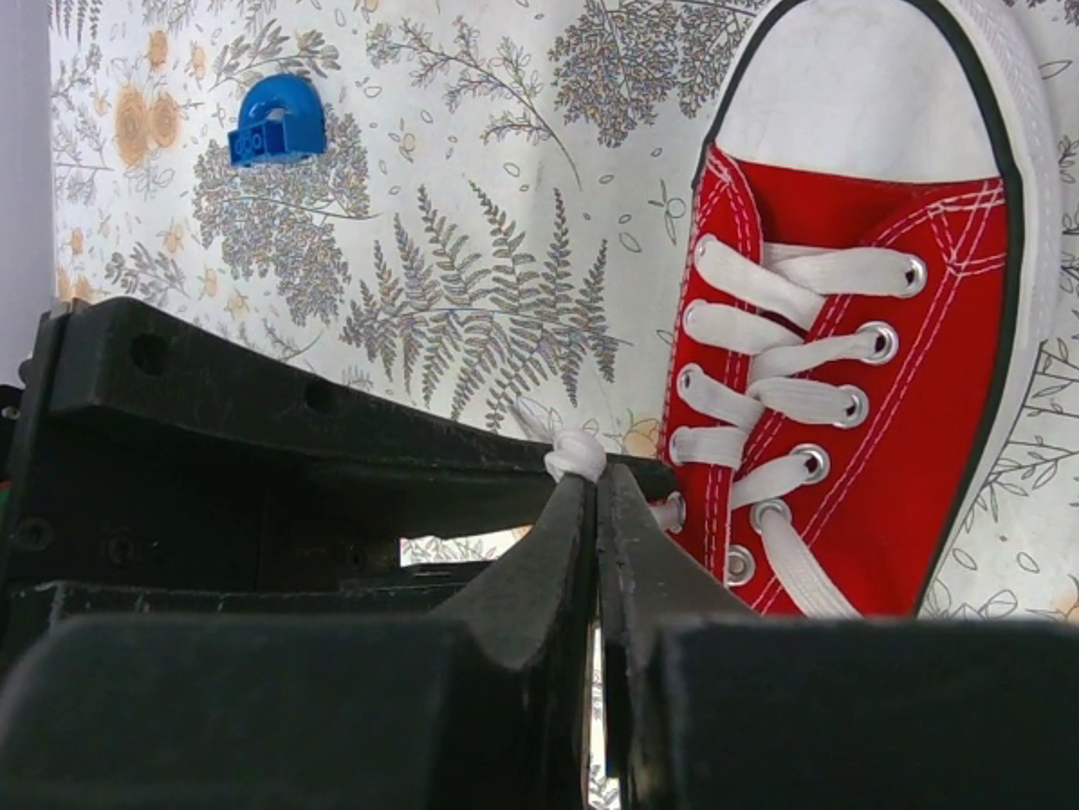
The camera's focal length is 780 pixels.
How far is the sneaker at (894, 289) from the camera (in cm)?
17.8
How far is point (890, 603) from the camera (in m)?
0.19
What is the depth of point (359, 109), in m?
0.34
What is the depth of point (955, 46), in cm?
16.1
